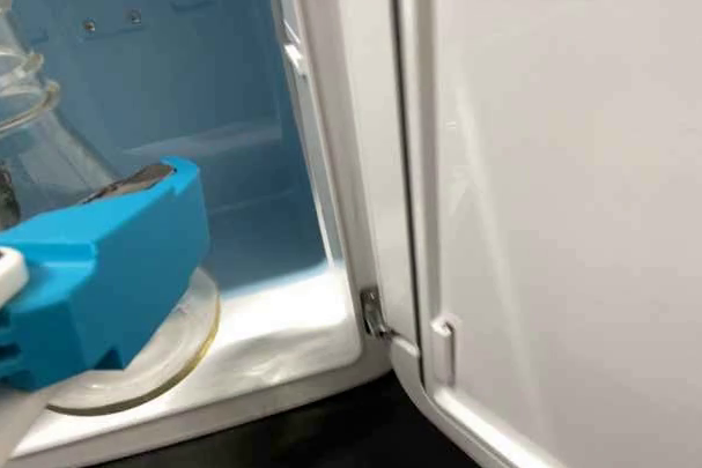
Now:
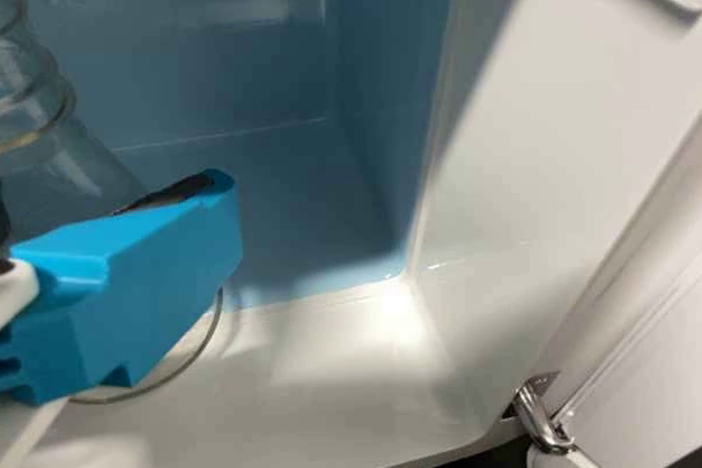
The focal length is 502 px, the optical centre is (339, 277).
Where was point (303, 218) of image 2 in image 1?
[267, 249]
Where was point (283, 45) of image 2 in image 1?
[253, 147]
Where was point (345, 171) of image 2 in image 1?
[299, 219]
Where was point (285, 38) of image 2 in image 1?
[253, 143]
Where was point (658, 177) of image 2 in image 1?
[328, 145]
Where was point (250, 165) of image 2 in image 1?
[238, 224]
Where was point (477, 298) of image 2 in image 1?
[338, 257]
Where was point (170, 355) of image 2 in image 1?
[174, 329]
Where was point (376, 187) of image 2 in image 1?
[313, 223]
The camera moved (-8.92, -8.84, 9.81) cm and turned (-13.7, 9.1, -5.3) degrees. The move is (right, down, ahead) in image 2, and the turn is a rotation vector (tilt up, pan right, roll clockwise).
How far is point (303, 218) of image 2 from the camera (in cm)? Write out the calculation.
Match in image 1: (267, 249)
Lens distortion: small
Corrected for the turn = (267, 249) rotated by (13.7, -9.1, 5.3) degrees = (186, 110)
Disparity in x = 186 − 303 = -117 px
Pixels from centre = 186 − 339 = -153 px
Depth = (focal length × move right − pixels from centre × move ahead) ÷ disparity = (502 × (-8.92) − (-153) × 9.81) ÷ (-117) = (-4477.84 − (-1500.93)) ÷ (-117) = -2976.91 ÷ (-117) = 25.4 cm
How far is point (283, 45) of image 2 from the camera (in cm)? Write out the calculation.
Match in image 1: (253, 147)
Lens distortion: small
Corrected for the turn = (253, 147) rotated by (13.7, -9.1, 5.3) degrees = (175, -14)
Disparity in x = 175 − 283 = -108 px
Pixels from centre = 175 − 339 = -164 px
Depth = (focal length × move right − pixels from centre × move ahead) ÷ disparity = (502 × (-8.92) − (-164) × 9.81) ÷ (-108) = (-4477.84 − (-1608.84)) ÷ (-108) = -2869 ÷ (-108) = 26.6 cm
